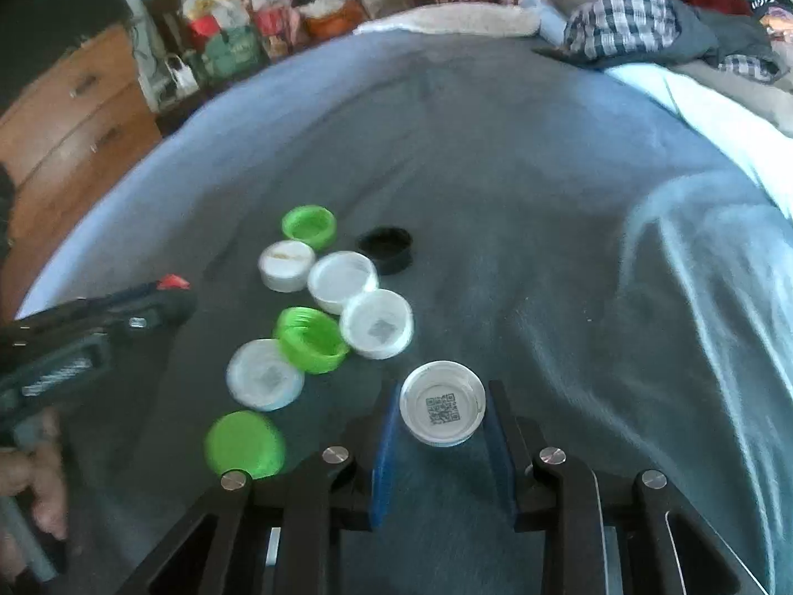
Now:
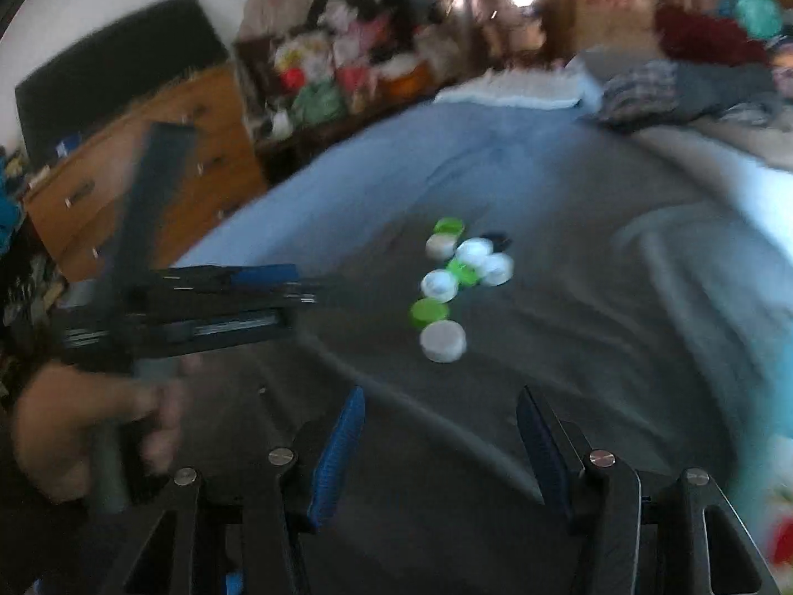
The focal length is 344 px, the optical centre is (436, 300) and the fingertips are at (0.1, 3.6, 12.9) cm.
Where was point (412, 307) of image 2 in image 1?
[210, 433]
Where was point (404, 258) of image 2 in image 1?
[226, 295]
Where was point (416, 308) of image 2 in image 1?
[216, 435]
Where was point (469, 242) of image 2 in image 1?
[334, 260]
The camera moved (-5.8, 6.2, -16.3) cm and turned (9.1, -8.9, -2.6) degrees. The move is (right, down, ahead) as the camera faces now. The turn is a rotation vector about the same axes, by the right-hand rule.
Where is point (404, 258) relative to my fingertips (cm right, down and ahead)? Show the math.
In image 1: (226, 295)
Lens distortion: too large to triangulate
Estimated depth: about 34.5 cm
Right of the camera = (x - centre x) * depth / focal length = (404 - 436) * 34.5 / 344 = -3.2 cm
Down from the camera = (y - centre y) * depth / focal length = (258 - 300) * 34.5 / 344 = -4.2 cm
From the fingertips = (right, down, depth) - fingertips = (-3.2, -4.2, 34.5) - (0.1, 3.6, 12.9) = (-3.3, -7.8, 21.6) cm
Would the fingertips close on that exact spot? no
